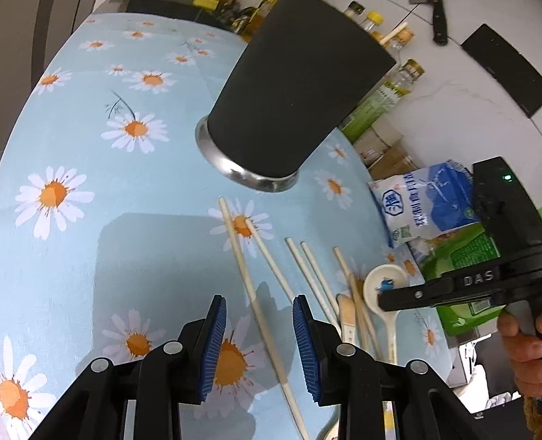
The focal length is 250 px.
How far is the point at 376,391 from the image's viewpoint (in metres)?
0.05

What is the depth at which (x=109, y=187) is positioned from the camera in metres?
0.15

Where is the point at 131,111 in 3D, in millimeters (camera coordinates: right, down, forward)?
(-133, -109, 196)

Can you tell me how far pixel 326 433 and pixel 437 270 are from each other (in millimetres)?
293

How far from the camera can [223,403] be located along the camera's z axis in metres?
0.11

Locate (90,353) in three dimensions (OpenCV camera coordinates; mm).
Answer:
(-94, 67, 89)

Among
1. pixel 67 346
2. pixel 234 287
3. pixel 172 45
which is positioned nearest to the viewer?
pixel 67 346

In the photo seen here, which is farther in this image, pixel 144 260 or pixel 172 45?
pixel 172 45

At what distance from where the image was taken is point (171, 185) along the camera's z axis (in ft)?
0.58

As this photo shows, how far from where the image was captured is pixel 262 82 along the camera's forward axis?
162 mm

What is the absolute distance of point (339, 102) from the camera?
169mm

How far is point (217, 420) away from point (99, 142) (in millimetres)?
218

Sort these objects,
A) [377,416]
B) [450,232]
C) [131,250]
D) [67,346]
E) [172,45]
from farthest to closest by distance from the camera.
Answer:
[172,45] → [450,232] → [131,250] → [67,346] → [377,416]

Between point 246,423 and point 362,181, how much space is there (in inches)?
13.57

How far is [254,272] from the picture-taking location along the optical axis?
0.17 m

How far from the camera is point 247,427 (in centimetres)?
10.8

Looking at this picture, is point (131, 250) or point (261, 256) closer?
point (131, 250)

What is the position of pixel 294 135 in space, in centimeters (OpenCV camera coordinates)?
(1.9, -6.9, 19.1)

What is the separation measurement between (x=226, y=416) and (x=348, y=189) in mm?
295

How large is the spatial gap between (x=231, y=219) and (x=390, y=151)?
29.8 centimetres

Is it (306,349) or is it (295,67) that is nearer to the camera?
(306,349)

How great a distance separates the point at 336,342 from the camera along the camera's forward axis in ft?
0.27

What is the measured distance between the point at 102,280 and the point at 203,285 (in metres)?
0.06
